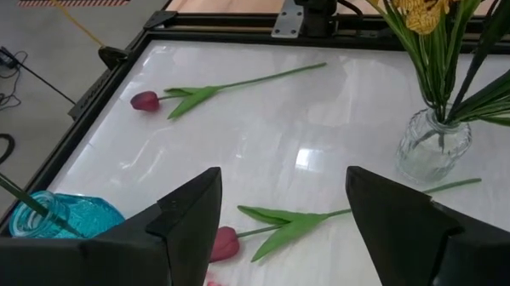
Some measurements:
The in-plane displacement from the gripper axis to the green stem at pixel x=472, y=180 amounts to 24.3 cm to the right and 10.6 cm down.
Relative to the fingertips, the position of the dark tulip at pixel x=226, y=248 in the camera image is lower.
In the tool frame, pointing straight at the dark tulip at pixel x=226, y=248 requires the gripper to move down.
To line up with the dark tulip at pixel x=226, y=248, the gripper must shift left.
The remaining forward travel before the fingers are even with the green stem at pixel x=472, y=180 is 19.0 cm.
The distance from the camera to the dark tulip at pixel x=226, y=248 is 31.4 cm.
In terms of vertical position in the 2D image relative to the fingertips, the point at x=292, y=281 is further down.
